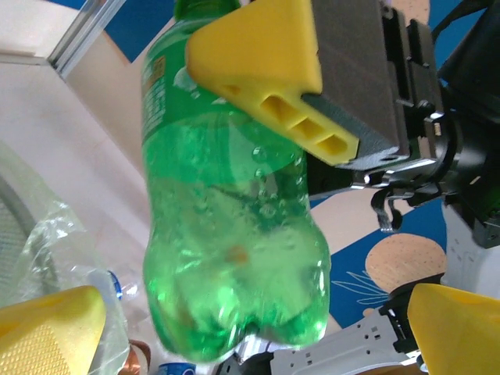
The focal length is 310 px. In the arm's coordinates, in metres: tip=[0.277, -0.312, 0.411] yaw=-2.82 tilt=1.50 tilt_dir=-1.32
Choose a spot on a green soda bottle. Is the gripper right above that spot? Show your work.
Green soda bottle: at (237, 261)
Going straight down, the gripper lands at: (255, 301)
Offset right in the image ≈ -0.012 m
Offset up in the image ≈ 0.004 m
Image right, in the arm's axes = (cos(yaw), sin(yaw)) = (cos(-2.82), sin(-2.82)) = (-0.949, -0.316)
Image up, in the arm's axes = (-sin(yaw), cos(yaw)) = (0.316, -0.949)
Move = offset right * image right + offset up * image up = -0.012 * (-0.949, -0.316) + 0.004 * (0.316, -0.949) = (0.013, 0.000) m
New position = tip + move = (0.277, -0.312) + (0.013, 0.000) = (0.290, -0.312) m
Length of the move = sqrt(0.013^2 + 0.000^2) = 0.013 m
Lined up (within 0.02 m)? 0.013 < 0.02, so yes
